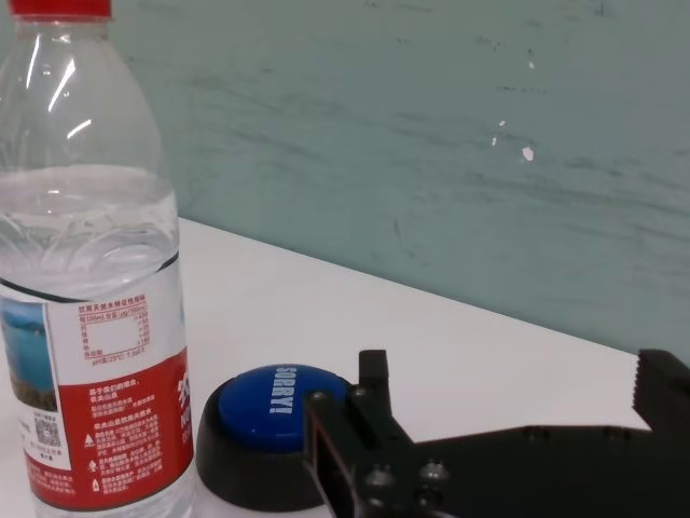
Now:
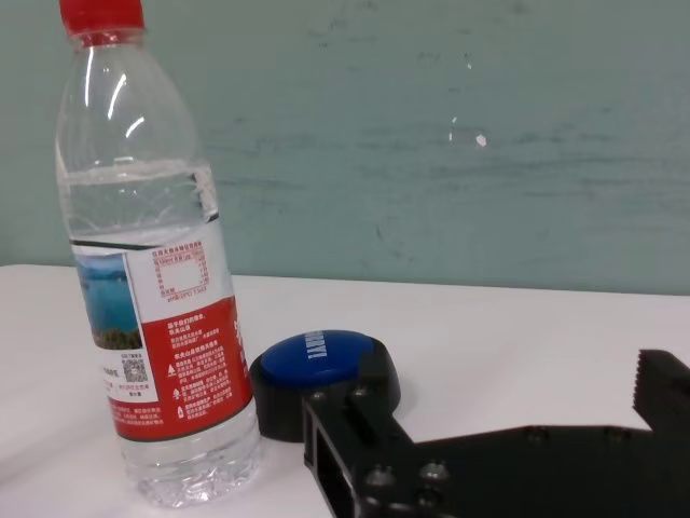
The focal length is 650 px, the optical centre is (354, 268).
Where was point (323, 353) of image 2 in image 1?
[289, 408]
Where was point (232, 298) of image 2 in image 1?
[181, 352]
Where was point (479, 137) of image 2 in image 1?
[526, 149]
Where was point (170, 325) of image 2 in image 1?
[93, 391]
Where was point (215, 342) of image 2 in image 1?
[147, 411]
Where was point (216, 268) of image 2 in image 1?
[162, 322]
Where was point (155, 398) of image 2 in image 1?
[68, 467]
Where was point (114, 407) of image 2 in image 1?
[27, 460]
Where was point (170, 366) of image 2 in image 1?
[88, 436]
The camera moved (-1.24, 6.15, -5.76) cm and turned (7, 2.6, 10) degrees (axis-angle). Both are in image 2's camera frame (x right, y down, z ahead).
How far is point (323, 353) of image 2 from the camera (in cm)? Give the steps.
Same point in image 1: (289, 408)
Lens distortion: small
Corrected for the turn = (289, 408) rotated by (-7, -2.6, -10) degrees = (290, 507)
Parallax in y = 507 - 353 = 154 px
Pixels from centre = 507 - 268 = 239 px
Depth = (focal length × move down - pixels from centre × move ahead) / parallax = (650 × 6.15 - 239 × (-5.76)) / 154 = (3997.5 - (-1376.64)) / 154 = 5374.14 / 154 = 34.9 cm
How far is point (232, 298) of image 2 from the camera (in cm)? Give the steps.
Same point in image 1: (181, 352)
Lens distortion: small
Corrected for the turn = (181, 352) rotated by (-7, -2.6, -10) degrees = (169, 469)
Parallax in y = 469 - 298 = 171 px
Pixels from centre = 469 - 268 = 201 px
Depth = (focal length × move down - pixels from centre × move ahead) / parallax = (650 × 6.15 - 201 × (-5.76)) / 171 = (3997.5 - (-1157.76)) / 171 = 5155.26 / 171 = 30.1 cm
